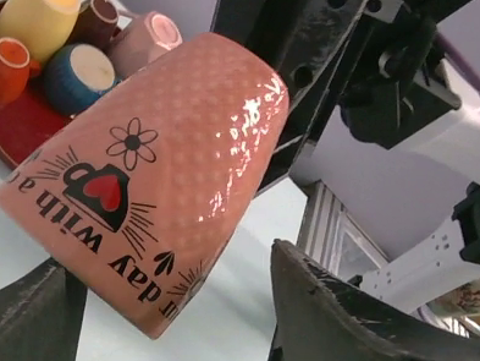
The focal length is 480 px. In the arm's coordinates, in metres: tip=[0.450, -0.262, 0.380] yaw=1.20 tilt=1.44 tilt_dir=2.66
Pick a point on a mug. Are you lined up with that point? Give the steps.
Mug: at (136, 195)
Spot straight below the gripper: (179, 249)
Error right in the picture ≈ -0.024 m
Error up in the picture ≈ 0.006 m
Picture right, in the arm's axes = (cos(yaw), sin(yaw)) = (cos(1.20), sin(1.20)) = (0.362, 0.932)
Picture up, in the arm's axes = (-sin(yaw), cos(yaw)) = (-0.932, 0.362)
Move = error right × picture right + error up × picture up = -0.024 × (0.362, 0.932) + 0.006 × (-0.932, 0.362) = (-0.014, -0.020) m
Target = tip + move = (0.450, -0.262) + (-0.014, -0.020) = (0.436, -0.282) m
Length of the move = √((-0.014)² + (-0.020)²) = 0.024 m
Lined up (within 0.02 m)? 0.024 ≥ 0.02, so no
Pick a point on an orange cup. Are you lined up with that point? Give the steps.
Orange cup: at (3, 66)
Spot straight below the gripper: (179, 249)
Error right in the picture ≈ -0.005 m
Error up in the picture ≈ 0.318 m
Picture right, in the arm's axes = (cos(yaw), sin(yaw)) = (cos(1.20), sin(1.20)) = (0.362, 0.932)
Picture up, in the arm's axes = (-sin(yaw), cos(yaw)) = (-0.932, 0.362)
Move = error right × picture right + error up × picture up = -0.005 × (0.362, 0.932) + 0.318 × (-0.932, 0.362) = (-0.298, 0.110) m
Target = tip + move = (0.450, -0.262) + (-0.298, 0.110) = (0.152, -0.152) m
Length of the move = √((-0.298)² + 0.110²) = 0.318 m
Lined up (within 0.02 m)? 0.318 ≥ 0.02, so no
